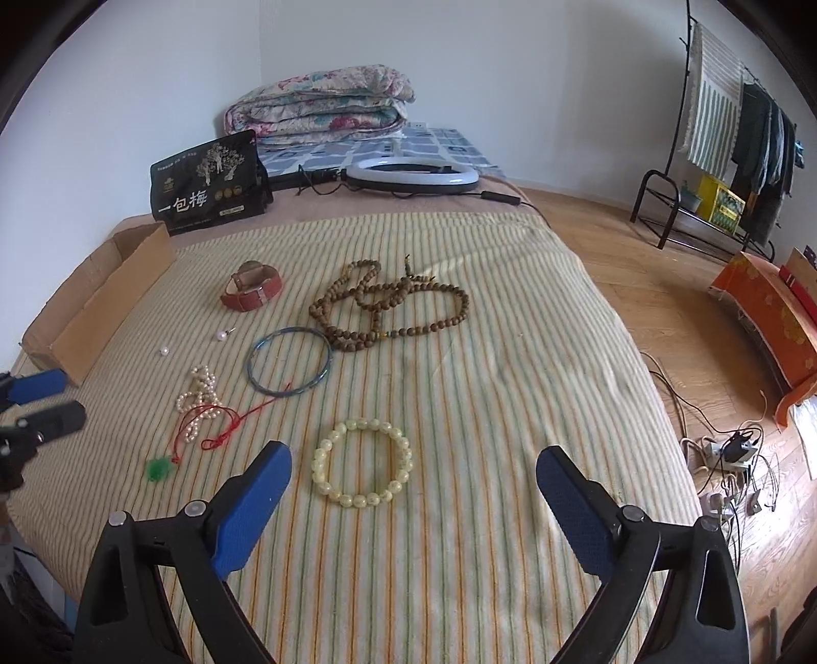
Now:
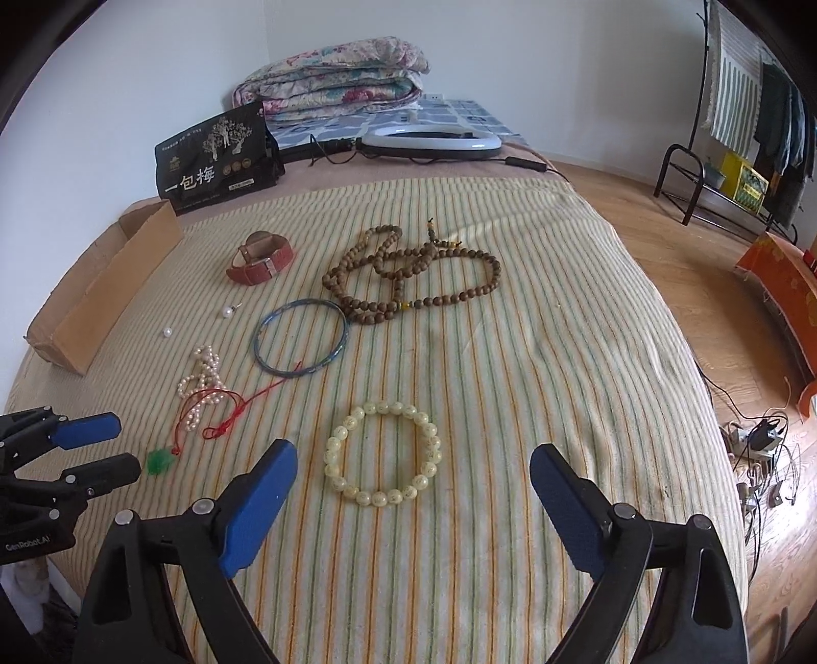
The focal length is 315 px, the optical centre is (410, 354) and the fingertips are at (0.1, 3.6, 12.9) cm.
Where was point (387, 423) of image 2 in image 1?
[366, 437]
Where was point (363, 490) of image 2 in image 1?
[345, 493]
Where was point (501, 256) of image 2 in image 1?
[470, 290]
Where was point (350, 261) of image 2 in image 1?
[333, 293]
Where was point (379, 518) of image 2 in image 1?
[360, 517]
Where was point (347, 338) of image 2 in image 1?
[331, 364]
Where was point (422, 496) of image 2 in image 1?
[396, 499]
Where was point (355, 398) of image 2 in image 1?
[338, 416]
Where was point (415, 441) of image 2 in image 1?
[390, 452]
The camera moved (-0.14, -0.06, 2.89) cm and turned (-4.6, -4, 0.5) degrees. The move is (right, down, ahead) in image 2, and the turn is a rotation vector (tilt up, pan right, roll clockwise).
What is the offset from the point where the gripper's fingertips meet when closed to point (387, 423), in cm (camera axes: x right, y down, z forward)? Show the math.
Same point in image 1: (366, 437)
Lens distortion: too large to triangulate
Depth by eye ≈ 17.1 cm
Right of the camera = (x − centre x) × depth / focal length = (387 − 410) × 17.1 / 315 = -1.2 cm
Down from the camera = (y − centre y) × depth / focal length = (423 − 354) × 17.1 / 315 = 3.7 cm
From the fingertips = (right, down, depth) − fingertips = (-1.2, 3.7, 17.1) − (0.1, 3.6, 12.9) = (-1.3, 0.1, 4.2) cm
Between the fingers? no
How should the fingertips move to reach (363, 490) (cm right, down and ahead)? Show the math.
Same point in image 1: (345, 493)
Lens distortion: too large to triangulate
Depth by eye ≈ 14.8 cm
Right of the camera ≈ -2.4 cm
Down from the camera ≈ 6.9 cm
From the fingertips = (right, down, depth) − fingertips = (-2.4, 6.9, 14.8) − (0.1, 3.6, 12.9) = (-2.5, 3.3, 1.9) cm
Between the fingers? no
